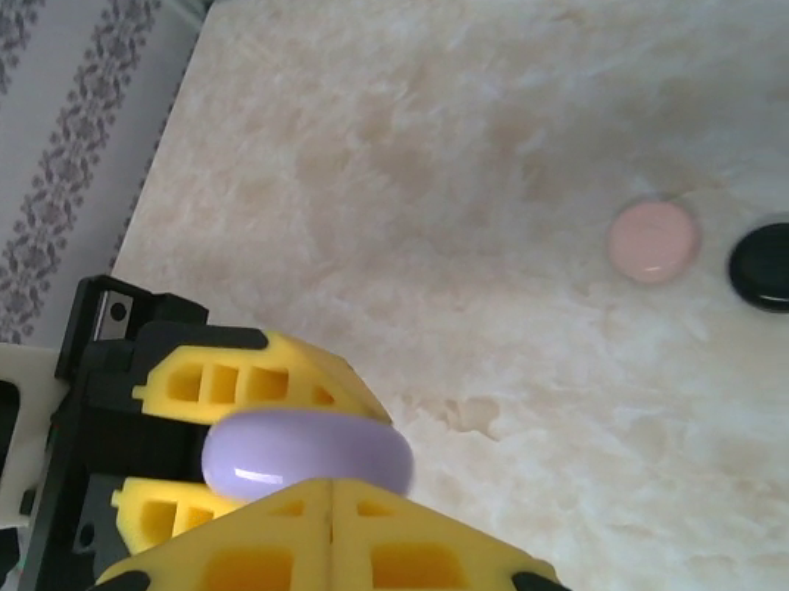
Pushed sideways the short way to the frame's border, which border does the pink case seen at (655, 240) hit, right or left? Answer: Right.
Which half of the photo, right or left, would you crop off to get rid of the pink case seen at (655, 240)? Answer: Right.
